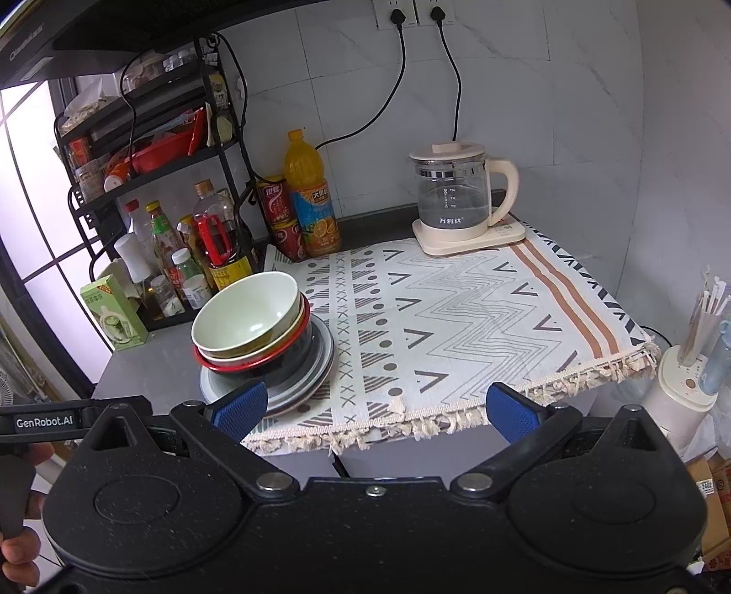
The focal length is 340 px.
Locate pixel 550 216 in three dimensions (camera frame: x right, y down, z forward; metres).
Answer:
(0.504, -0.243, 0.870)

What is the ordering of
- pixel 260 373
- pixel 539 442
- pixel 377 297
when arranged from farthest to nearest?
pixel 377 297, pixel 260 373, pixel 539 442

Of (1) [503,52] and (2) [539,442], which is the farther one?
(1) [503,52]

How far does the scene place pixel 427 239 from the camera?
679 millimetres

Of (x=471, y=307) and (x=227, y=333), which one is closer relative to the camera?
(x=227, y=333)

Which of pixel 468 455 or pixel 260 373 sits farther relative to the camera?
pixel 468 455

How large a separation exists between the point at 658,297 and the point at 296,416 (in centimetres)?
116.4

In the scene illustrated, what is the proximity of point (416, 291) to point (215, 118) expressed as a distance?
46.9 cm

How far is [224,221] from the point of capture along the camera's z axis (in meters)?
0.572

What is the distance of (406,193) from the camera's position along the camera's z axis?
784mm

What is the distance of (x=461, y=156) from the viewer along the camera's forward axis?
55.1cm

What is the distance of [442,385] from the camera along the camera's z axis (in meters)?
0.418

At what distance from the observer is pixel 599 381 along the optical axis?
0.401 metres

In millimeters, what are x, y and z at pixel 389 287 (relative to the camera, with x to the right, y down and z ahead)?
(24, -24, 608)

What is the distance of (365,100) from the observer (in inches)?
25.18

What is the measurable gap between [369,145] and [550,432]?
0.738m

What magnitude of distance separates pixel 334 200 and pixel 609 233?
2.951 ft

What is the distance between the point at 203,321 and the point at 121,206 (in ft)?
1.798

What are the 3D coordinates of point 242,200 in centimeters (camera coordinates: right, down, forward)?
(-25.0, -18.8, 58.3)

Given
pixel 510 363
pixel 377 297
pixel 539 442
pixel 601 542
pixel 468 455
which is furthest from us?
pixel 377 297

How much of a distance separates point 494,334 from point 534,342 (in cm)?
6.1

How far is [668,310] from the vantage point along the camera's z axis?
0.819m

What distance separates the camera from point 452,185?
58.6cm
